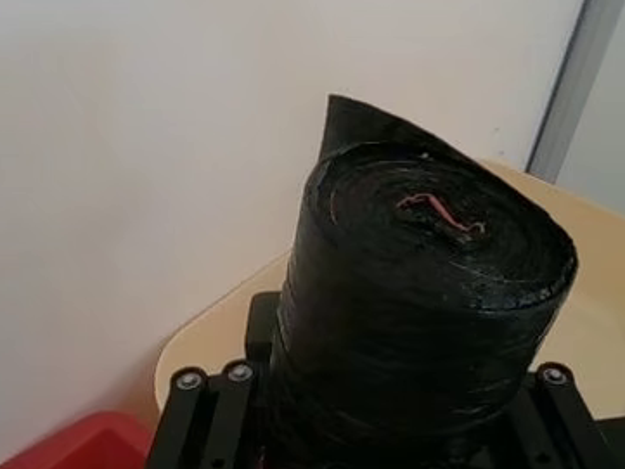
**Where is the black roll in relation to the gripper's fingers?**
Between the gripper's fingers

**From where the camera is, is the point at <390, 241> the more distant one compared to the point at <573, 77>? Yes or no?**
No

**What's the depth of the garbage bag at pixel <414, 289> in this frame in m? Roughly is fine.**
Approximately 0.11 metres.

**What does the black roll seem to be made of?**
Thin plastic

**How far off is the point at <160, 253> from whoever took this picture in m? Roughly is fine.**
About 0.30 metres.

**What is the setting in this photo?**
It looks like an indoor spot with a pale wall and a cream-coloured surface with a rounded corner.

**Tell me if the point at <592, 450> is nearer to the camera than 0.2 metres. Yes or no?**
Yes

